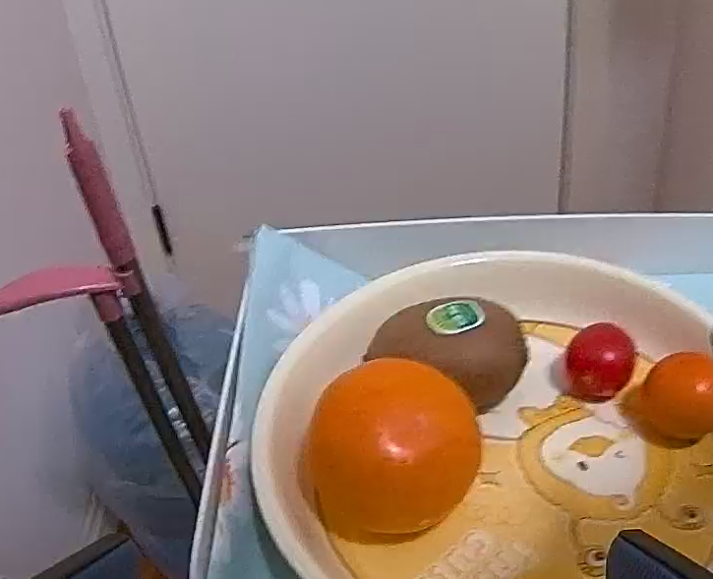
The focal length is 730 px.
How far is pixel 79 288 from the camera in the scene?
0.478 m

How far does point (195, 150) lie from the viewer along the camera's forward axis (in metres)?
1.288

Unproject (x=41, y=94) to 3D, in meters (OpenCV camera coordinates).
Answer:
(-0.482, -0.310, 1.032)

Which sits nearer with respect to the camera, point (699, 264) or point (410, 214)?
point (699, 264)

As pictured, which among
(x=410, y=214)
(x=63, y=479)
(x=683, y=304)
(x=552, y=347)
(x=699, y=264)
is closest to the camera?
(x=683, y=304)

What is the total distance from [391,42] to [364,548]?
103.9 centimetres

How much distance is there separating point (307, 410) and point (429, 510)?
0.232 feet

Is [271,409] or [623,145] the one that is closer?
[271,409]

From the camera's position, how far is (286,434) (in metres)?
0.265

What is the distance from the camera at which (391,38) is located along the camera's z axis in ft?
3.778

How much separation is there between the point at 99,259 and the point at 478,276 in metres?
1.060

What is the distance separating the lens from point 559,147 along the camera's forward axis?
1265 millimetres

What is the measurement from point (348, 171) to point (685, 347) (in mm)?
1057

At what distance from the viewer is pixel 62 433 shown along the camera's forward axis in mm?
1043

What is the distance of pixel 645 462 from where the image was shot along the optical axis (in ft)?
0.868

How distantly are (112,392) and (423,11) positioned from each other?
748 millimetres

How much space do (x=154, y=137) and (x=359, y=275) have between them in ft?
3.333

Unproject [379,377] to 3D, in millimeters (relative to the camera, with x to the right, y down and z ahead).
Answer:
(8, 30, 245)

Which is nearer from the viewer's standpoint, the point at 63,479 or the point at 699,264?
the point at 699,264

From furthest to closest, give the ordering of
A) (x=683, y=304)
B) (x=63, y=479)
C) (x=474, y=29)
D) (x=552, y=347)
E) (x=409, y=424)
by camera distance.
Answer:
(x=474, y=29)
(x=63, y=479)
(x=552, y=347)
(x=683, y=304)
(x=409, y=424)

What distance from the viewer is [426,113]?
1.236 metres

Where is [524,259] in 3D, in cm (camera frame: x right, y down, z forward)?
(7.6, -1.5, 32.7)

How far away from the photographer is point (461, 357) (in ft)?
0.906
